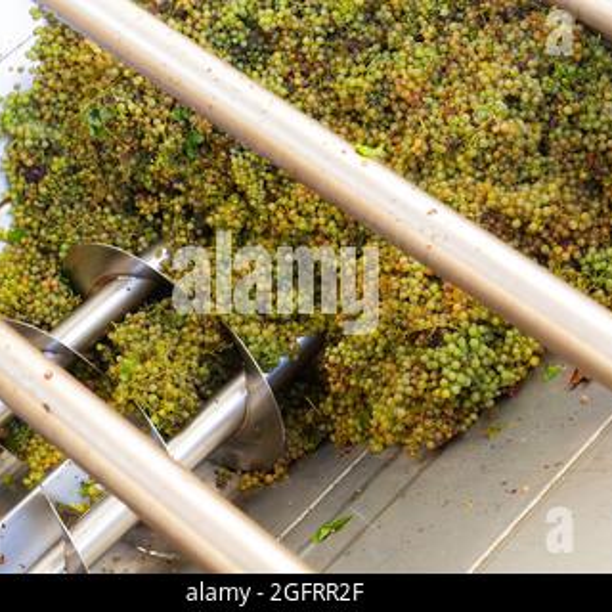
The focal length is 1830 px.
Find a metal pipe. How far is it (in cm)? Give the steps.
Pixel: (184, 452)
Edges: (27, 570), (318, 341)
Size in the image = √((318 − 27)² + (570 − 341)²) = 370 px
Real size ≈ 55.0 cm
Distance from the camera = focal length × real size ÷ size in the image = 1830 × 55.0 ÷ 370 = 272.0 cm
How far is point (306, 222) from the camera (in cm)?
267.9
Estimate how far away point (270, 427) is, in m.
2.728
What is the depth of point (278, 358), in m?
2.736
